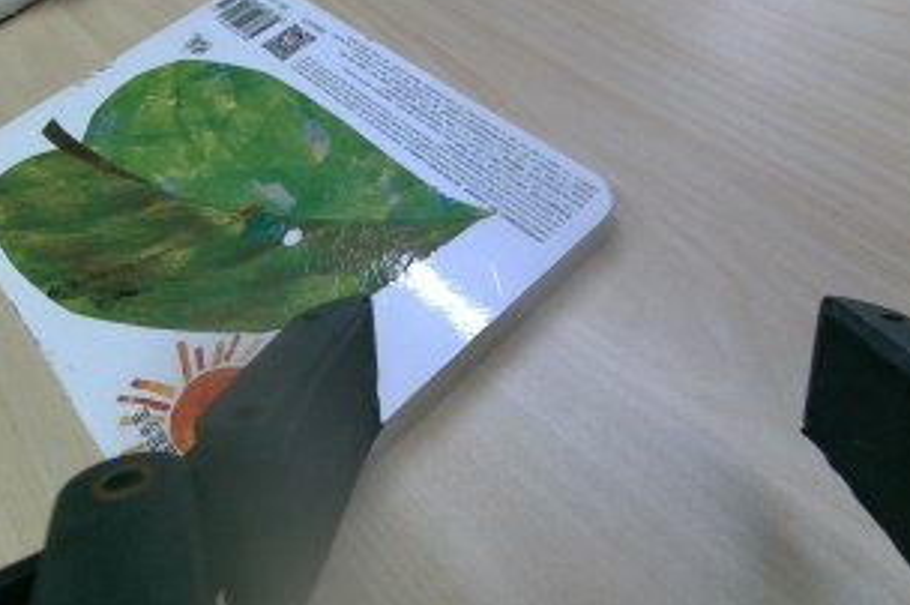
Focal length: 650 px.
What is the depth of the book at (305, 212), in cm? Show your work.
Real span ≈ 12.8 cm
Edge pixels: (53, 365), (480, 106)
Span in the image = √((480 − 53)² + (365 − 106)²) = 499 px
Distance from the camera = focal length × real span ÷ span in the image = 650 × 12.8 ÷ 499 = 16.7 cm
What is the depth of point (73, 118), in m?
0.208
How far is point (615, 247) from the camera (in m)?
0.167
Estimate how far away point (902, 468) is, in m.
0.079
